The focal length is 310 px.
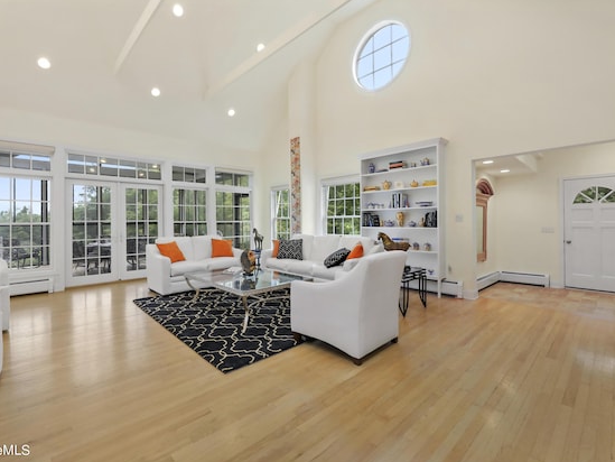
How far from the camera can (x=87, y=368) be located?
2.52 metres

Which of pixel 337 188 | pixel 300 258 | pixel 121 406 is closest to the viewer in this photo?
pixel 121 406

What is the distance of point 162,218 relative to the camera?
6684 millimetres

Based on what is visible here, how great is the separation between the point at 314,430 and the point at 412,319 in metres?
2.36

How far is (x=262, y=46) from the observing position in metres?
5.75

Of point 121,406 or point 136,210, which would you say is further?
point 136,210

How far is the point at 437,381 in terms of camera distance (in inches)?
91.1

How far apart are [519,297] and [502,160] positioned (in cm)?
214

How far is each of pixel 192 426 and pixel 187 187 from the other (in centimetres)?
601

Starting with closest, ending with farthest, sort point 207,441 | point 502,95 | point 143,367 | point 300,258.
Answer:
1. point 207,441
2. point 143,367
3. point 502,95
4. point 300,258

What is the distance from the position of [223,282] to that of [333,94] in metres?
4.75

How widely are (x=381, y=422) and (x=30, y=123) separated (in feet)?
21.8

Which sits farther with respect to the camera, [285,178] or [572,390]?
[285,178]

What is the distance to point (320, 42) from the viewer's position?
21.6 ft

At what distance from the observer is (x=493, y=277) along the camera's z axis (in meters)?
6.02

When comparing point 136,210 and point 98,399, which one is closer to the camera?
point 98,399

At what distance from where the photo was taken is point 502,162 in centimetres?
504

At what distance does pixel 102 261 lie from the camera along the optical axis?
19.7ft

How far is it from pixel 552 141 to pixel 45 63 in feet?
23.7

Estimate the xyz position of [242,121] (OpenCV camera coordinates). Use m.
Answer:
(-1.52, -2.55, 7.31)

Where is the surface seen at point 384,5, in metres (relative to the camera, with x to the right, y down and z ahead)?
(1.40, -4.10, 5.74)

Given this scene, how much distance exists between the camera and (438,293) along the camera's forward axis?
16.0ft

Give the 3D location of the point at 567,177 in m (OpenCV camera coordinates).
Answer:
(4.53, -0.93, 5.53)
